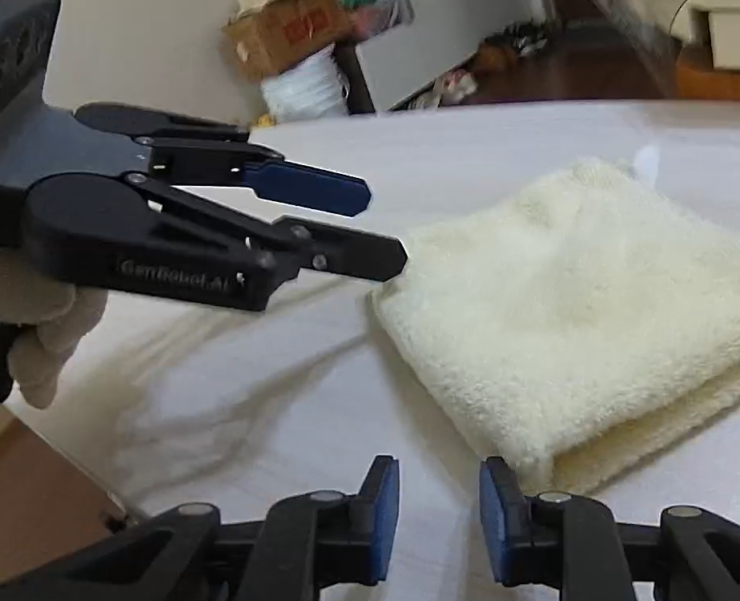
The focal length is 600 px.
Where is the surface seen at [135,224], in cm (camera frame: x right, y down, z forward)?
(-7.3, -2.4, 17.4)

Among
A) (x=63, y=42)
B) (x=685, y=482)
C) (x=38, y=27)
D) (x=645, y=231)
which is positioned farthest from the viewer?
(x=63, y=42)

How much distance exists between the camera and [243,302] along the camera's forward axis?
0.191 metres

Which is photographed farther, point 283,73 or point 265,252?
point 283,73

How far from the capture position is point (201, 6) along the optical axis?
1.952 m

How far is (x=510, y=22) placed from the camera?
2.946 metres

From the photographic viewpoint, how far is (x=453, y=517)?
168 mm

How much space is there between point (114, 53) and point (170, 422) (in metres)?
1.887

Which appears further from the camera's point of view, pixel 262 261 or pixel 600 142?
pixel 600 142

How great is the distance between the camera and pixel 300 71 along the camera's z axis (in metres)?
2.018

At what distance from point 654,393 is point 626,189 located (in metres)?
0.128

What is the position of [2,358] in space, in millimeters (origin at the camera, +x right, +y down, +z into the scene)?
(-160, 22, 221)

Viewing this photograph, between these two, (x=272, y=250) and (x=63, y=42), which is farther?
(x=63, y=42)

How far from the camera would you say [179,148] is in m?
0.239

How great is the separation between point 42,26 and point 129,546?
0.195 meters

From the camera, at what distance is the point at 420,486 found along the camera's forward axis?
0.182m

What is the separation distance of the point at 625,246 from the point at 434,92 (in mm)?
2424

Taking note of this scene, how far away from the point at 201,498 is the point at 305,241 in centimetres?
10.3

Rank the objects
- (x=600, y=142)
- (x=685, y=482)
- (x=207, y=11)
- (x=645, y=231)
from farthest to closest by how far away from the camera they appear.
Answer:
(x=207, y=11) > (x=600, y=142) > (x=645, y=231) > (x=685, y=482)

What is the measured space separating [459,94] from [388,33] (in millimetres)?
445

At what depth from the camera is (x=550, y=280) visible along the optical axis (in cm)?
22.3

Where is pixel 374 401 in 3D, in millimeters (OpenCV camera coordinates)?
(1, 38, 221)

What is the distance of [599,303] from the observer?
19.8 cm
